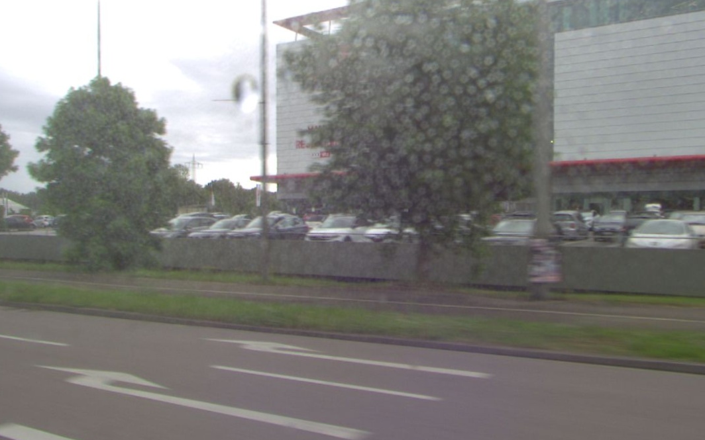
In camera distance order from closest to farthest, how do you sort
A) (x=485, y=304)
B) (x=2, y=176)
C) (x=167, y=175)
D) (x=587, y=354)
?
(x=587, y=354) < (x=485, y=304) < (x=167, y=175) < (x=2, y=176)

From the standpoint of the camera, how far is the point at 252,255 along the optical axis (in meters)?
27.1

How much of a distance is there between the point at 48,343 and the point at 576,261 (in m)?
15.3

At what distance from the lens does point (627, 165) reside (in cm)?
6386

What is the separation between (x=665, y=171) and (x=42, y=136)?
200 feet

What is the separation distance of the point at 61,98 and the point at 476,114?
15.6 m

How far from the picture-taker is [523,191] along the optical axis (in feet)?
49.1

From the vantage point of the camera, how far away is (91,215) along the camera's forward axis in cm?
2201

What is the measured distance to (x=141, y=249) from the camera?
74.2 feet

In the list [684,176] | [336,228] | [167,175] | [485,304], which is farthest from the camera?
[684,176]

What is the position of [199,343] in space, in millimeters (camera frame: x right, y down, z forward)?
(-2231, 1742, 9469)

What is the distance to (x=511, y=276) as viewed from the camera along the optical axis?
20.9m

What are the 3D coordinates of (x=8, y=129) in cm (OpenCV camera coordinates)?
(-1629, -410, 3113)

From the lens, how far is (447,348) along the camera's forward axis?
9.23 m

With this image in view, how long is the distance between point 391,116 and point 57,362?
29.1 ft

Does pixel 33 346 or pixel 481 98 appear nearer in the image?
pixel 33 346

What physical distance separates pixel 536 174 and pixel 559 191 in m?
62.1

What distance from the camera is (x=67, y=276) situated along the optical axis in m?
20.5

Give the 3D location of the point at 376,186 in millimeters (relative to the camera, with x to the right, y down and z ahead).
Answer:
(559, -754, 15216)

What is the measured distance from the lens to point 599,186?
69.7 meters

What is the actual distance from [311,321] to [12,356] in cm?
444

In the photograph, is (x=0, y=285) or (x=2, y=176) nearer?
(x=0, y=285)

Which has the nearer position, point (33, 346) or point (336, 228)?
point (33, 346)
